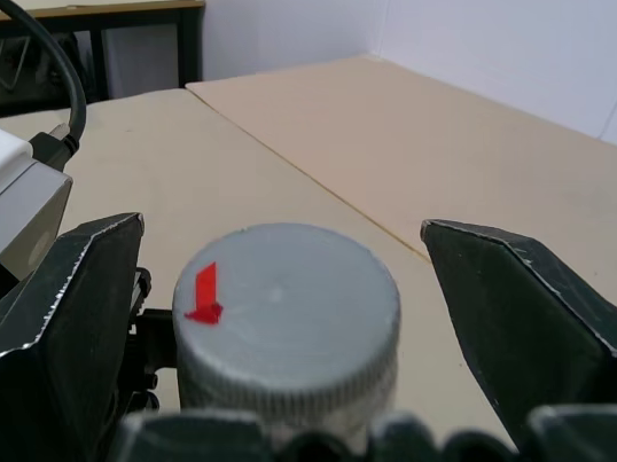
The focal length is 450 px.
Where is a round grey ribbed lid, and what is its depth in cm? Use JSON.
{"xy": [303, 338], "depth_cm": 6.8}
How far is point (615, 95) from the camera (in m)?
0.52
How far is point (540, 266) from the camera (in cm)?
6.9
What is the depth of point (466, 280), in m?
0.08
